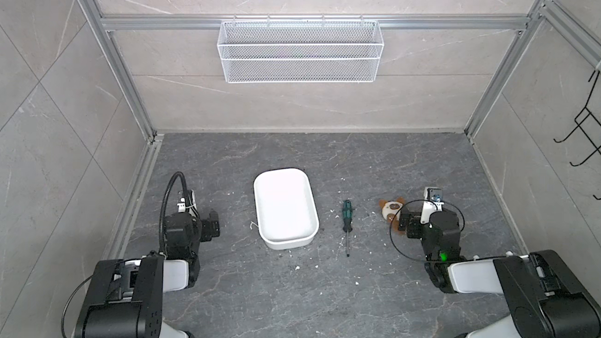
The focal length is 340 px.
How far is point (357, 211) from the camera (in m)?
1.022
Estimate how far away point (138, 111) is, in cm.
116.1
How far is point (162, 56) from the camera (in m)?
1.028
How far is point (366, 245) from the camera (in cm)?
95.2
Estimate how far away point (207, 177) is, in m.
1.103
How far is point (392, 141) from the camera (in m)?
1.210
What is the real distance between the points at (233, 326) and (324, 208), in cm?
40.9
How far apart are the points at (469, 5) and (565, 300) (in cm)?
77.0
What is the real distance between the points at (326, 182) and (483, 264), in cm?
55.8
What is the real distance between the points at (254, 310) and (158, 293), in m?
0.401
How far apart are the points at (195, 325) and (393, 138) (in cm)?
86.2
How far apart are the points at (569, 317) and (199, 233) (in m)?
0.679
